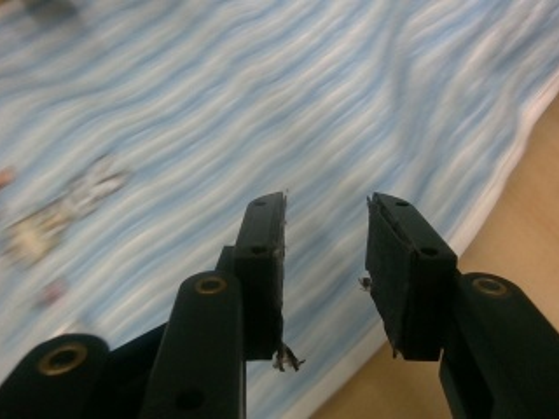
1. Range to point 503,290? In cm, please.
It's roughly 6.8 cm from the lens.
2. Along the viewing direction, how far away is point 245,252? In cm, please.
Looks like 7.7 cm.
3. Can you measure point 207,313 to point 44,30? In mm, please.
Close to 215 mm.
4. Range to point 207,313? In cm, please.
Its depth is about 6.4 cm.
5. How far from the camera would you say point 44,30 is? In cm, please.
20.7 cm.
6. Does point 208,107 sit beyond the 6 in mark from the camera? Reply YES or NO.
YES
